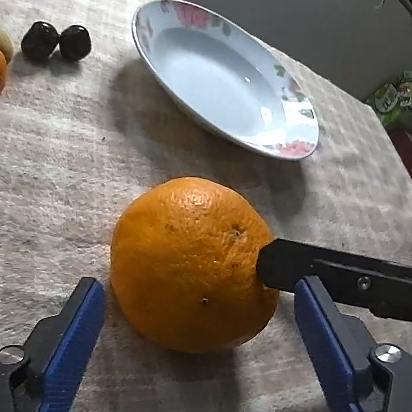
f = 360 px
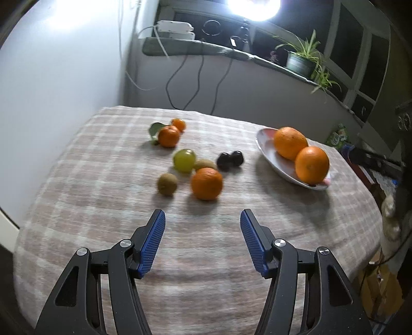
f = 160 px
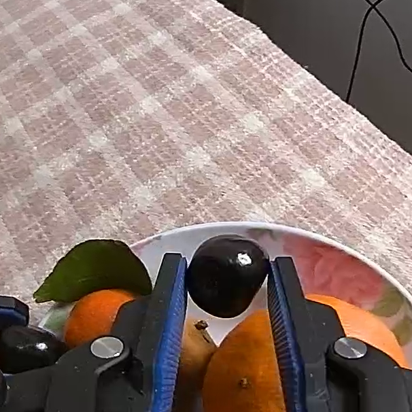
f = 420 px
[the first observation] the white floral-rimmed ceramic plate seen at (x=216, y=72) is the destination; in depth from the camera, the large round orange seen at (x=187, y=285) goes farther
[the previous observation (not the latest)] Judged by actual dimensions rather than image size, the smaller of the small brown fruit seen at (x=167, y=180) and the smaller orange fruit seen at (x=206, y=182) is the small brown fruit.
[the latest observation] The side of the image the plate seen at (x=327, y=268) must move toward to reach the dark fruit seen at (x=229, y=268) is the left.
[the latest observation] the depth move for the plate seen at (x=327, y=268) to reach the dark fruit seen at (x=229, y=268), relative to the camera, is closer
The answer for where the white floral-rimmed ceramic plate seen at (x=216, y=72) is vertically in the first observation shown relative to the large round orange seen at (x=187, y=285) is up.
